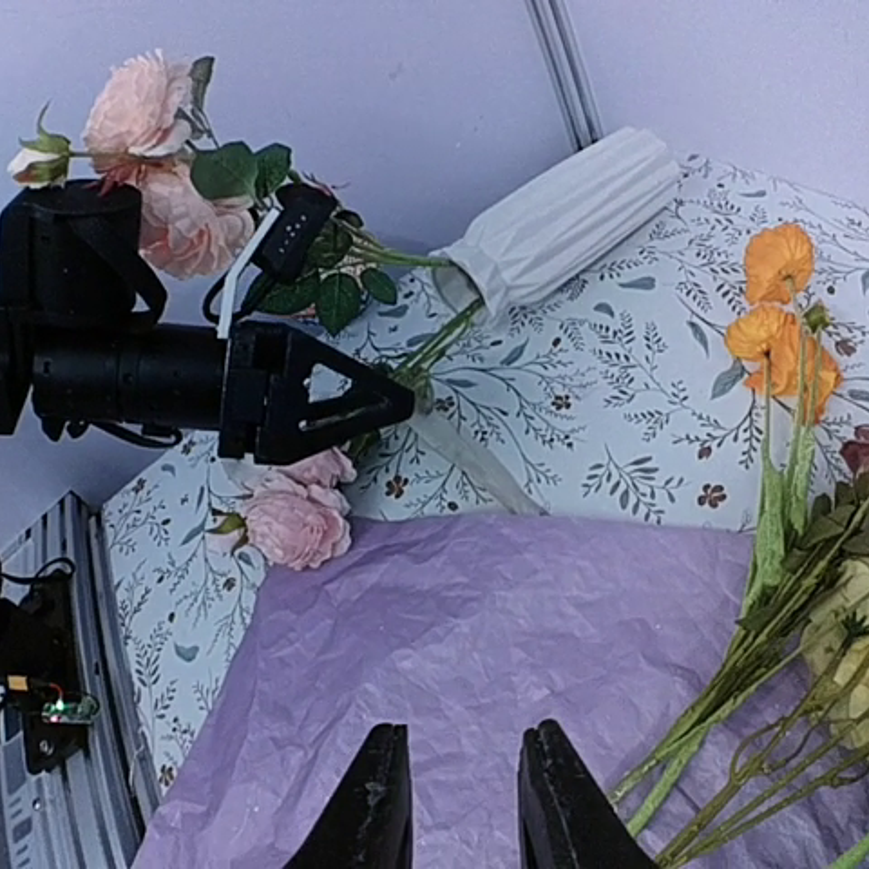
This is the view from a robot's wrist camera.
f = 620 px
Work out how much the end effector should move sideways and vertically to point at the pink flower located at (192, 236). (in mm) Format: JSON Use signs: + is left and up.
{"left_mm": 130, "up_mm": 57}
What's the approach-axis offset to the pink flower located at (192, 236) from the fingertips (mm)? Format: JSON
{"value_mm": 228}
